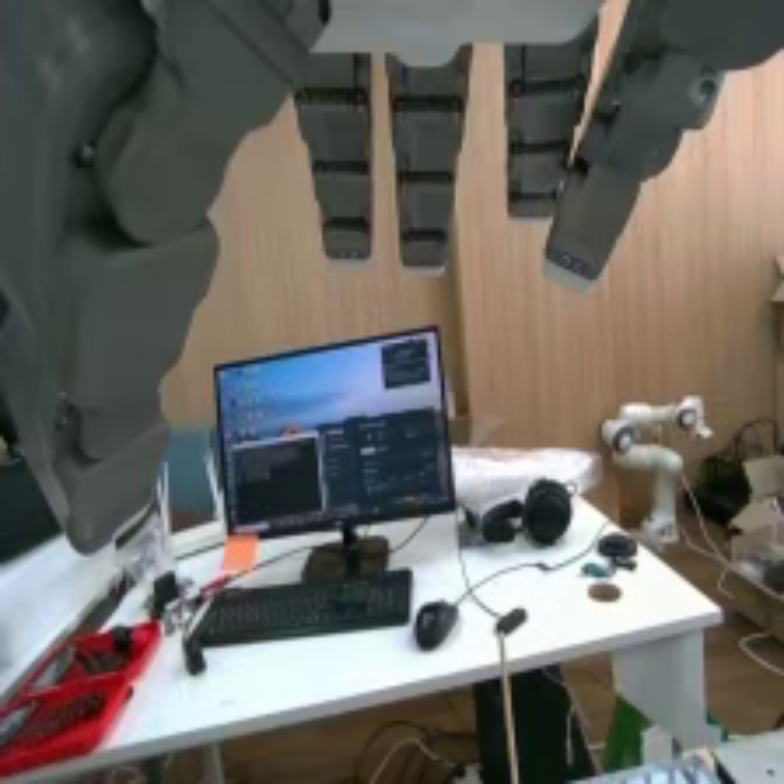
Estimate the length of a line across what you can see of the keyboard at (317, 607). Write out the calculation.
True size ≈ 43.1 cm
Edges: (202, 620), (411, 597)
Size in pixels = √((411 − 202)² + (620 − 597)²) = 210 px
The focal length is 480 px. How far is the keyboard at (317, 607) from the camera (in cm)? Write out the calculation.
Distance from the camera = focal length × true size / size in pixels = 480 × 43.1 / 210 = 98.5 cm
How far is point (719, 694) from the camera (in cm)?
175.9
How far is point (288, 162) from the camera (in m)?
2.761
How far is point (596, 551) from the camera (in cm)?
101.5
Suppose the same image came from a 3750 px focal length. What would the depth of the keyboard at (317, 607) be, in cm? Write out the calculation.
Distance from the camera = focal length × true size / size in pixels = 3750 × 43.1 / 210 = 769.6 cm
